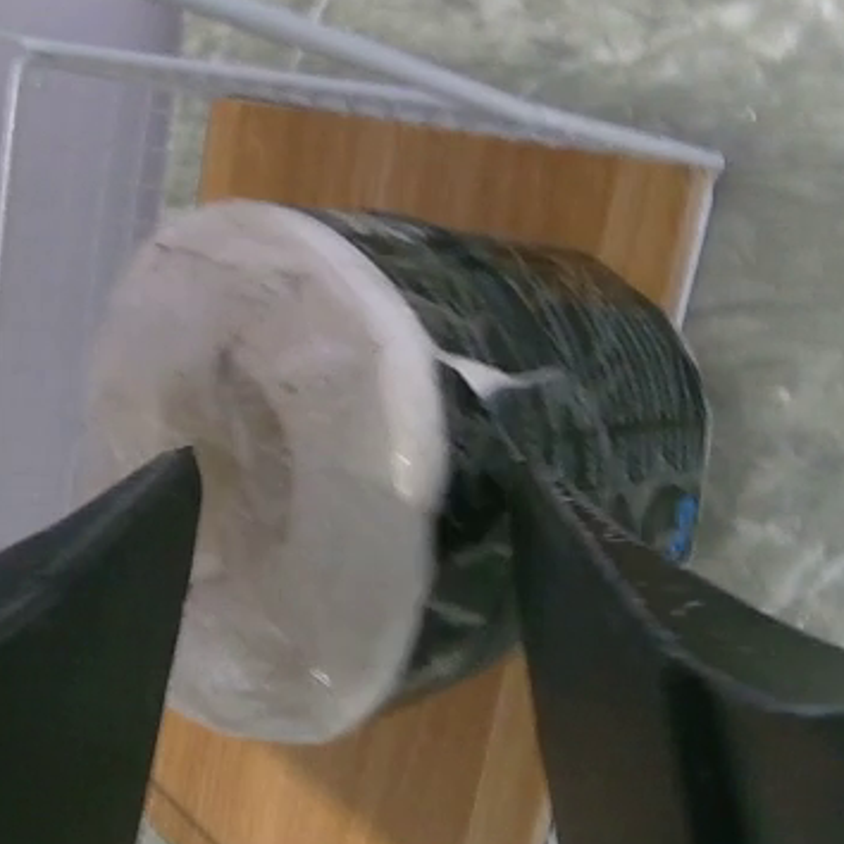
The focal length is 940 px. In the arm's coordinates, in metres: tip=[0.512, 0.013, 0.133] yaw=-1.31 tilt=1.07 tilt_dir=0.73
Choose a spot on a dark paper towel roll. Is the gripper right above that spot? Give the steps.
Dark paper towel roll: at (349, 365)
Going straight down, the gripper lands at: (353, 476)
Gap right in the image ≈ 0.001 m
Gap up in the image ≈ 0.017 m
Image right, in the arm's axes = (cos(yaw), sin(yaw)) = (cos(-1.31), sin(-1.31)) = (0.258, -0.966)
Image up, in the arm's axes = (-sin(yaw), cos(yaw)) = (0.966, 0.258)
Move = gap right × image right + gap up × image up = 0.001 × (0.258, -0.966) + 0.017 × (0.966, 0.258) = (0.017, 0.003) m
Goal = tip + move = (0.512, 0.013) + (0.017, 0.003) = (0.529, 0.016) m
Distance to move = √(0.017² + 0.003²) = 0.017 m
Lined up (within 0.02 m)? 0.017 < 0.02, so yes
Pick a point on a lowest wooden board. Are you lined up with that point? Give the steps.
Lowest wooden board: at (406, 826)
Going straight down, the gripper lands at: (353, 476)
Gap right in the image ≈ -0.080 m (measured parallel to the ground, though from here the point appears right of the landing spot)
Gap up in the image ≈ -0.122 m
Image right, in the arm's axes = (cos(yaw), sin(yaw)) = (cos(-1.31), sin(-1.31)) = (0.258, -0.966)
Image up, in the arm's axes = (-sin(yaw), cos(yaw)) = (0.966, 0.258)
Move = gap right × image right + gap up × image up = -0.080 × (0.258, -0.966) + (-0.122) × (0.966, 0.258) = (-0.138, 0.046) m
Goal = tip + move = (0.512, 0.013) + (-0.138, 0.046) = (0.374, 0.059) m
Distance to move = √((-0.138)² + 0.046²) = 0.145 m
Lined up (within 0.02 m)? 0.145 ≥ 0.02, so no
